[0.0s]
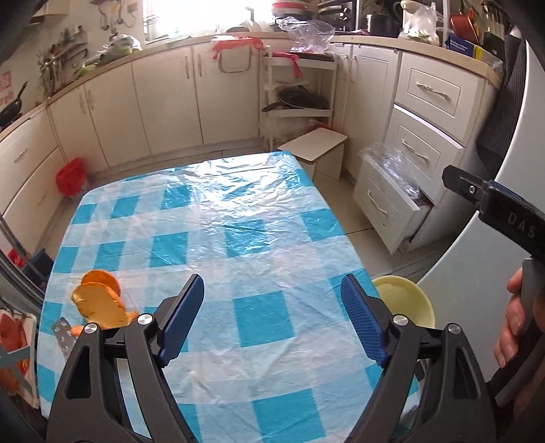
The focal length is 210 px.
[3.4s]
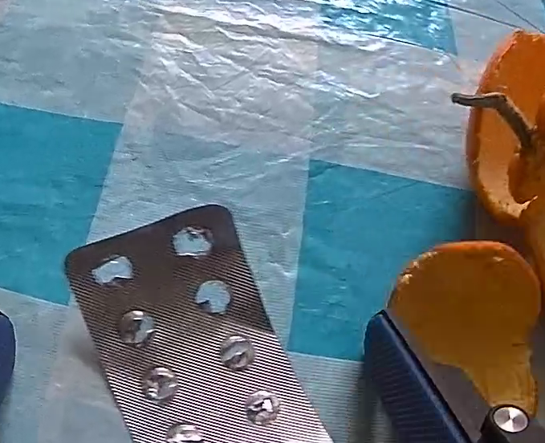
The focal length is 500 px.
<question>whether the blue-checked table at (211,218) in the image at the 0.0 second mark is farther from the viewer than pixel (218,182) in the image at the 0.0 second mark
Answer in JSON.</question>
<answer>{"result": false}</answer>
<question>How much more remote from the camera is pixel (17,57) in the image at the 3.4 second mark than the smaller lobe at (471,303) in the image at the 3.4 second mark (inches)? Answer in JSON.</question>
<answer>{"result_in": 1.1}</answer>
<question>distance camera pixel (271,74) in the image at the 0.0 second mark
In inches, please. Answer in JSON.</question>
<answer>{"result_in": 32.1}</answer>
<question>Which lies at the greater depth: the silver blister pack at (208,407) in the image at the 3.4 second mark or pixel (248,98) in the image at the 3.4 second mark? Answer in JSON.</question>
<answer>{"result": "pixel (248,98) in the image at the 3.4 second mark"}</answer>
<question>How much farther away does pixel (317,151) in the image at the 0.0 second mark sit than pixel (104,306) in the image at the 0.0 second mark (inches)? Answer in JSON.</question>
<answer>{"result_in": 25.2}</answer>
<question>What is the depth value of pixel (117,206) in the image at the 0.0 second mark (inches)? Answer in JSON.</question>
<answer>{"result_in": 12.7}</answer>
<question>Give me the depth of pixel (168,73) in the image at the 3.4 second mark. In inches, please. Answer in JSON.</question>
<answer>{"result_in": 5.9}</answer>
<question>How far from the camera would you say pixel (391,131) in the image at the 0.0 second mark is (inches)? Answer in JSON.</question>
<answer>{"result_in": 25.7}</answer>
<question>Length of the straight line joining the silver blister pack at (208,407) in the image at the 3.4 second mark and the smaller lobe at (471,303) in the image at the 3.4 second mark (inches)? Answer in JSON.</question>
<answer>{"result_in": 2.7}</answer>
